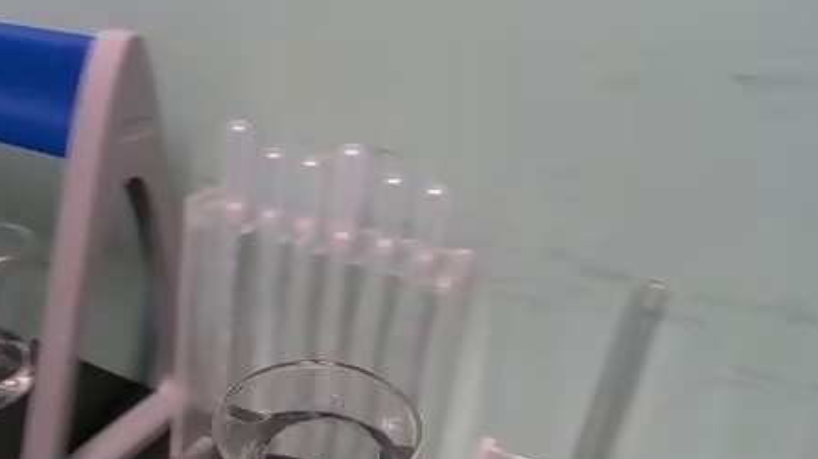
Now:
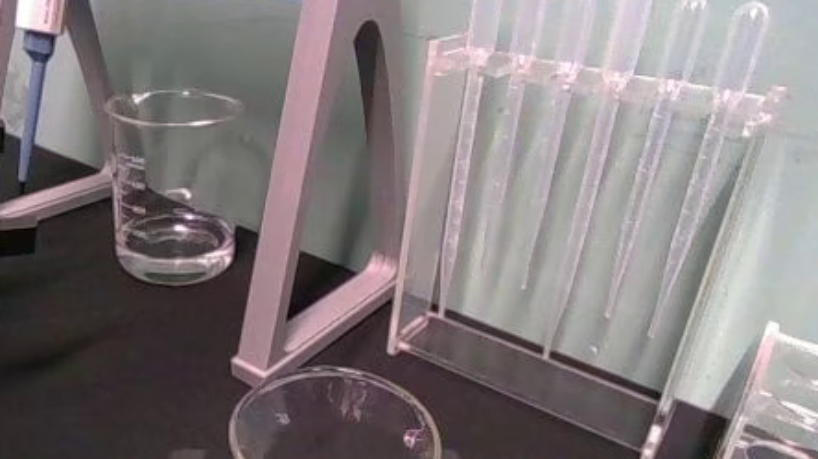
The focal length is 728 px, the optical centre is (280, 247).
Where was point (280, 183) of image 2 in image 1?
[52, 329]
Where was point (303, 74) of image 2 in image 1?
[69, 229]
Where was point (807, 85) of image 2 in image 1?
[497, 239]
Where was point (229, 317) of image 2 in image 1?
[16, 450]
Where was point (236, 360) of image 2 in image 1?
out of view
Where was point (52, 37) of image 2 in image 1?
out of view
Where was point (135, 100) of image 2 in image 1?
out of view
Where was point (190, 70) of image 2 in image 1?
out of view
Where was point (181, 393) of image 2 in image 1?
out of view
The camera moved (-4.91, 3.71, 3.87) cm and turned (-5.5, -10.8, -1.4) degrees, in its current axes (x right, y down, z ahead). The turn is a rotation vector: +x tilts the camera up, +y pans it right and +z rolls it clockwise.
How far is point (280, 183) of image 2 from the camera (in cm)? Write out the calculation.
In image 1: (52, 329)
Lens distortion: small
Corrected for the turn = (52, 329) rotated by (5.5, 10.8, 1.4) degrees = (196, 253)
Parallax in x = 196 - 280 = -84 px
Pixels from centre = 196 - 280 = -84 px
Depth = (focal length * move right - pixels from centre * move ahead) / parallax = (728 * (-4.91) - (-84) * 3.87) / (-84) = (-3574.48 - (-325.08)) / (-84) = -3249.4 / (-84) = 38.7 cm
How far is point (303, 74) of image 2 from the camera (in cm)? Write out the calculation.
In image 1: (69, 229)
Lens distortion: small
Corrected for the turn = (69, 229) rotated by (5.5, 10.8, 1.4) degrees = (212, 157)
Parallax in x = 212 - 303 = -91 px
Pixels from centre = 212 - 280 = -68 px
Depth = (focal length * move right - pixels from centre * move ahead) / parallax = (728 * (-4.91) - (-68) * 3.87) / (-91) = (-3574.48 - (-263.16)) / (-91) = -3311.32 / (-91) = 36.4 cm
